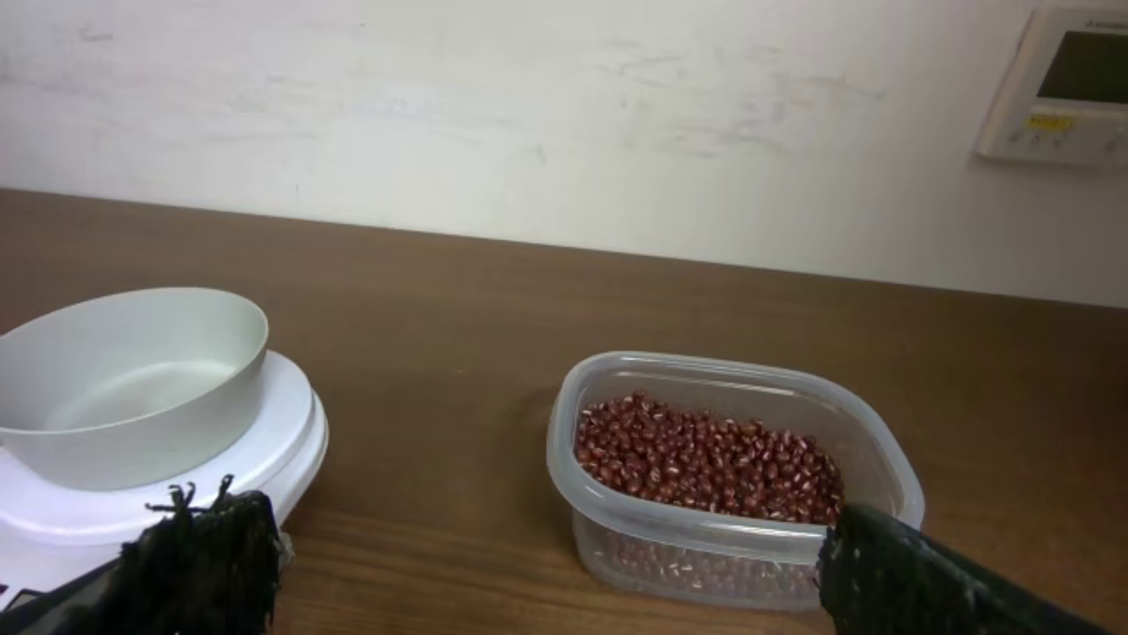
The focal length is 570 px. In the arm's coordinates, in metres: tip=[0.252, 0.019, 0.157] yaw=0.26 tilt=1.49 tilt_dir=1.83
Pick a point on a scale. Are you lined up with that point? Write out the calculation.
Scale: pixel (67, 528)
Spot straight below the gripper: below the image
Gap right in the image ~ -0.200 m
Gap up in the image ~ 0.097 m
Image right, in the arm's axes = (cos(yaw), sin(yaw)) = (cos(0.26), sin(0.26)) = (0.966, 0.257)
Image up, in the arm's axes = (-sin(yaw), cos(yaw)) = (-0.257, 0.966)
Move = gap right * image right + gap up * image up = -0.200 * (0.966, 0.257) + 0.097 * (-0.257, 0.966) = (-0.218, 0.042) m
Target = tip + move = (0.252, 0.019) + (-0.218, 0.042) = (0.034, 0.061) m
Distance to move = sqrt((-0.218)**2 + 0.042**2) = 0.222 m
Lined up (within 0.02 m)? 0.222 >= 0.02, so no
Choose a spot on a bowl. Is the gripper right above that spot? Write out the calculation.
Bowl: pixel (131, 387)
Spot straight below the gripper: below the image
Gap right in the image ~ -0.228 m
Gap up in the image ~ 0.183 m
Image right, in the arm's axes = (cos(yaw), sin(yaw)) = (cos(0.26), sin(0.26)) = (0.966, 0.257)
Image up, in the arm's axes = (-sin(yaw), cos(yaw)) = (-0.257, 0.966)
Move = gap right * image right + gap up * image up = -0.228 * (0.966, 0.257) + 0.183 * (-0.257, 0.966) = (-0.267, 0.118) m
Target = tip + move = (0.252, 0.019) + (-0.267, 0.118) = (-0.015, 0.137) m
Distance to move = sqrt((-0.267)**2 + 0.118**2) = 0.292 m
Lined up (within 0.02 m)? 0.292 >= 0.02, so no
